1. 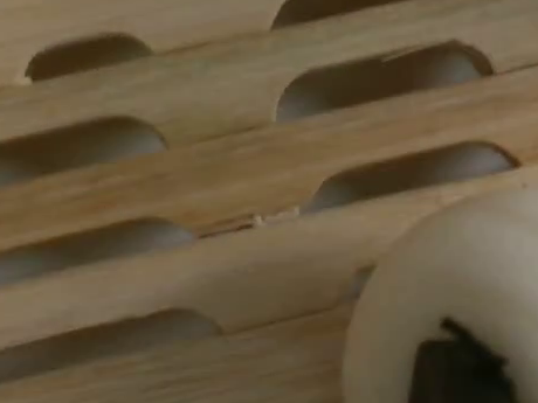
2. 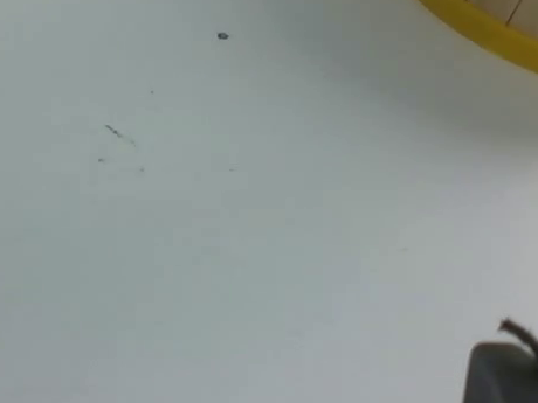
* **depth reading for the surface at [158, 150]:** 37.1 cm
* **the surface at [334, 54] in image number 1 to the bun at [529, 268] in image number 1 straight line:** 5.8 cm
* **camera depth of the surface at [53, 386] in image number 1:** 14.5 cm
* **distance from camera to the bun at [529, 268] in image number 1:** 11.4 cm
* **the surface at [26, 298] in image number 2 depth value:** 33.5 cm
